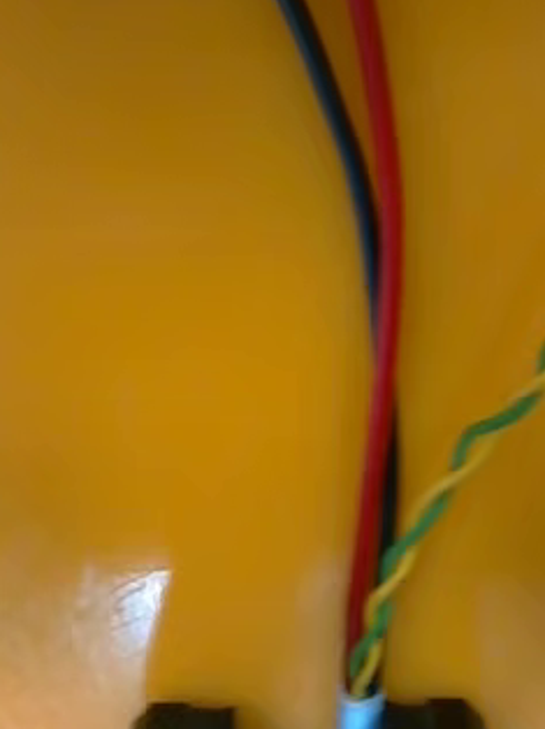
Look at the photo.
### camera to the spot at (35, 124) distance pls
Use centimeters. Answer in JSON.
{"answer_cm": 7.6}

